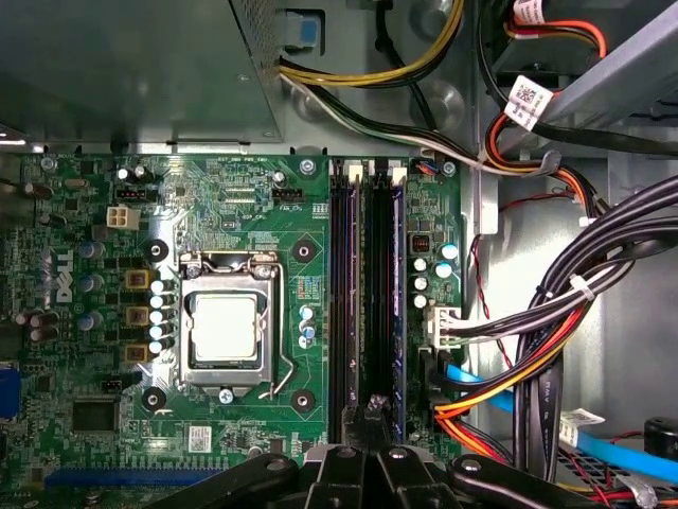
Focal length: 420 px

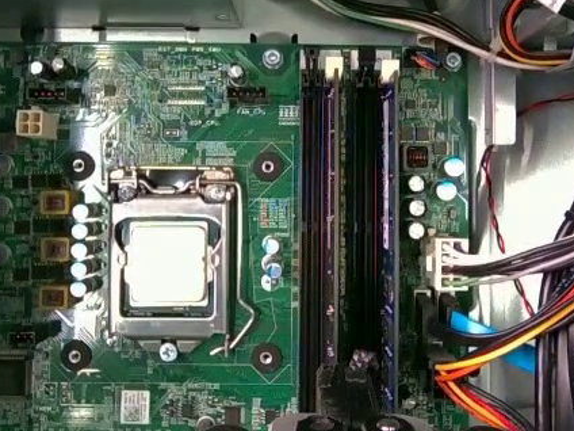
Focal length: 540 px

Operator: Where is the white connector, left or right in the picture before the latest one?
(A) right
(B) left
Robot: (B) left
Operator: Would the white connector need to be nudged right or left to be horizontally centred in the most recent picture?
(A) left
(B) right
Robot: (B) right
